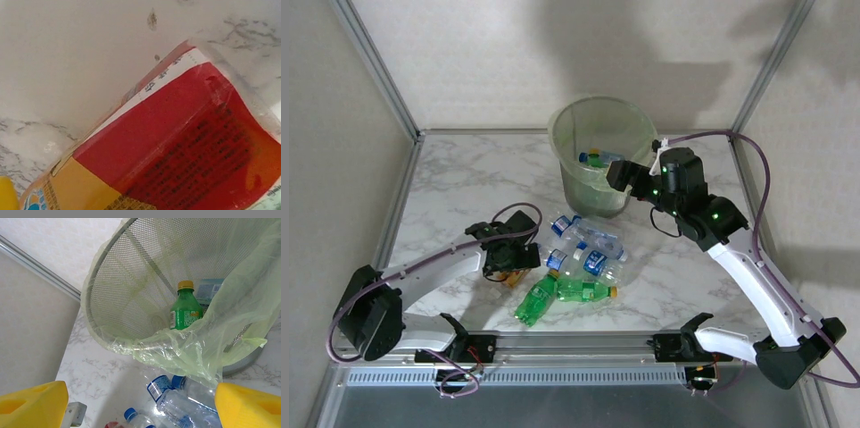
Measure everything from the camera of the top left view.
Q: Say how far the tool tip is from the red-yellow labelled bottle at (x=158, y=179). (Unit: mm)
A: 9 millimeters
